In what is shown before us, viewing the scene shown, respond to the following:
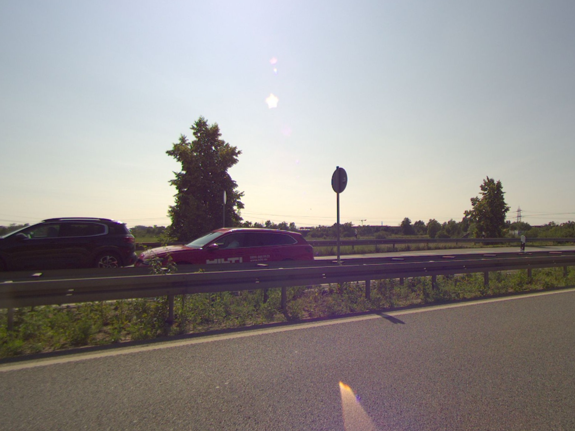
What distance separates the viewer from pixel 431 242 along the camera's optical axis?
26674mm

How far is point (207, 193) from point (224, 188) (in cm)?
112

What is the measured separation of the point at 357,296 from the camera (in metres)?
7.27

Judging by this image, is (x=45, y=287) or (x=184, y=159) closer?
(x=45, y=287)

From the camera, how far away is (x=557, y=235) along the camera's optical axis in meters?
37.6

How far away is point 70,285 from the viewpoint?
5183mm

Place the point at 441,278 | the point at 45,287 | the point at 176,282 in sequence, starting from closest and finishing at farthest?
1. the point at 45,287
2. the point at 176,282
3. the point at 441,278

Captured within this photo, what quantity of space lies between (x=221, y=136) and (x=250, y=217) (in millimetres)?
5224

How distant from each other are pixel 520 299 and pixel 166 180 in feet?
62.8

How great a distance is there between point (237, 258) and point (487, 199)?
36.6m

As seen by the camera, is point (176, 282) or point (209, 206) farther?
point (209, 206)

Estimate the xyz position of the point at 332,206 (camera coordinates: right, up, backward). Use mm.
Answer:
(1077, 195, -8928)

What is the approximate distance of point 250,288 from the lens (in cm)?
752

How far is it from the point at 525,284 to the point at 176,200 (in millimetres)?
17646

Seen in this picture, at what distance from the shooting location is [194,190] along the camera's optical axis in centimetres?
2134

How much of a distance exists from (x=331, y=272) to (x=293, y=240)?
393cm

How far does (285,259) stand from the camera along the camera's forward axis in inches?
346

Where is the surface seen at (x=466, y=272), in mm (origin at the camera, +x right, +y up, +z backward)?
(5266, -1605, -10746)

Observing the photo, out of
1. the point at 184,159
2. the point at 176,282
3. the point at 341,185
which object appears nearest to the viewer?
the point at 176,282

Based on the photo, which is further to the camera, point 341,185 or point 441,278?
point 441,278

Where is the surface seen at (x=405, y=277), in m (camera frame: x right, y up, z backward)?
(3.15, -1.59, -9.78)

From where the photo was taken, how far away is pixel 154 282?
5656mm

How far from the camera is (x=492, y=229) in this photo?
36709 millimetres
